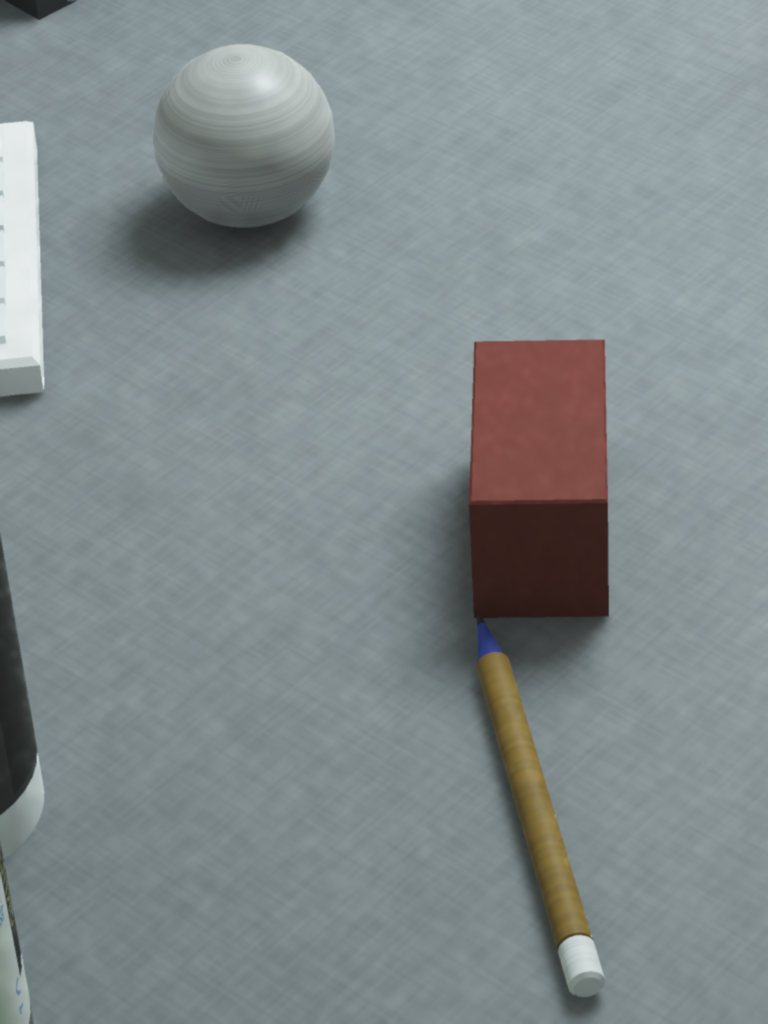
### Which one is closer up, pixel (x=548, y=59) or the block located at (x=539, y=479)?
block located at (x=539, y=479)

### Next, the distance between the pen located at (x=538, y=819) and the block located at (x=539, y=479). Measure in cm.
9.8

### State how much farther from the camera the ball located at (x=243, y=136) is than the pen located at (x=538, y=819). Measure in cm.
17.5

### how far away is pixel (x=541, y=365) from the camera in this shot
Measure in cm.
87.6

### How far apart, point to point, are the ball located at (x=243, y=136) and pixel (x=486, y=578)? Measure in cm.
18.8

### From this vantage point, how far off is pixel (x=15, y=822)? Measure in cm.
79.9

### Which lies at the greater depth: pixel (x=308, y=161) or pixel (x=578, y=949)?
pixel (x=308, y=161)

